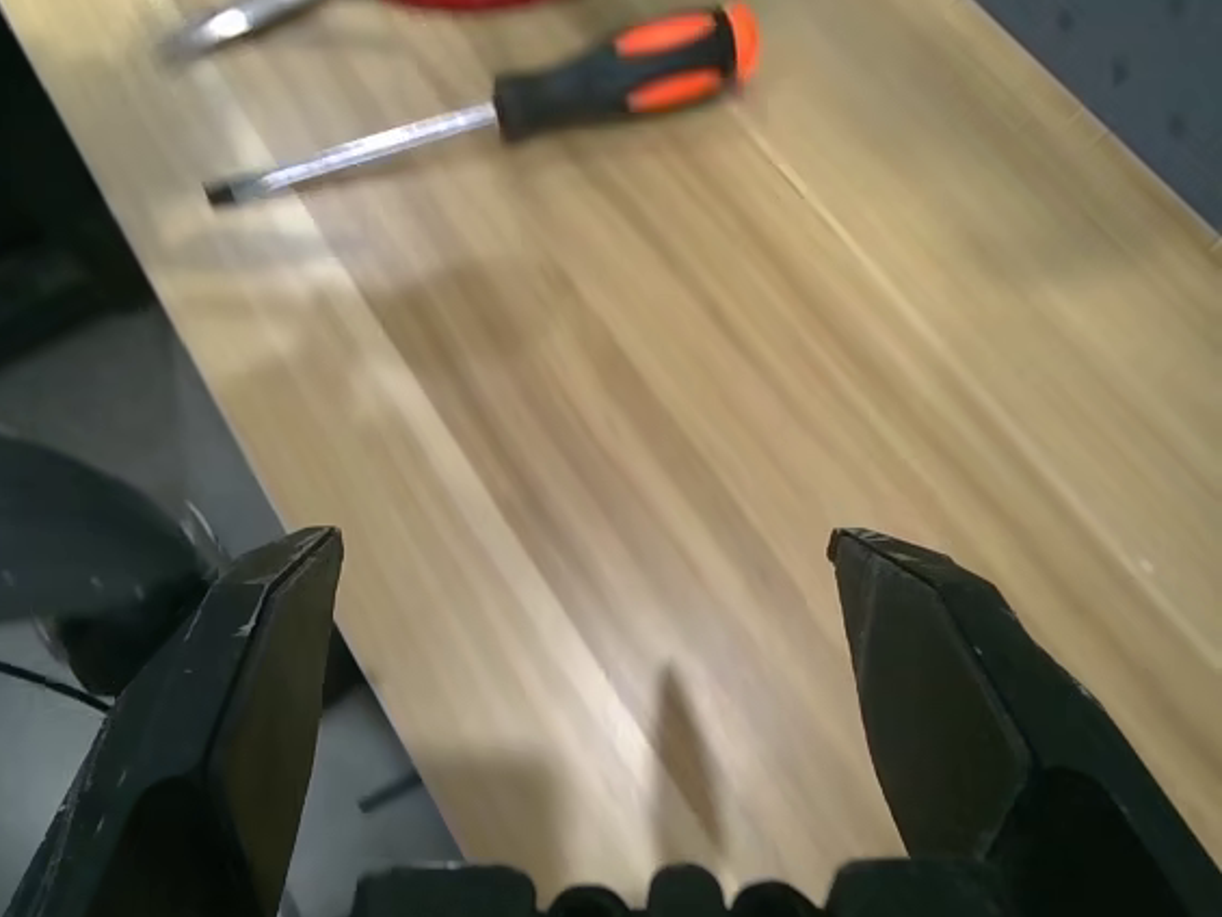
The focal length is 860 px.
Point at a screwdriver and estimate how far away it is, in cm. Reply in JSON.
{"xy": [675, 61], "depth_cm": 26.7}
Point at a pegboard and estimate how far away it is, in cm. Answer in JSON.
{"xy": [1138, 55], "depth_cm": 24.8}
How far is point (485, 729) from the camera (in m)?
0.217
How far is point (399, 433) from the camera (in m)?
0.244
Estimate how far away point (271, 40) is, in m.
0.297
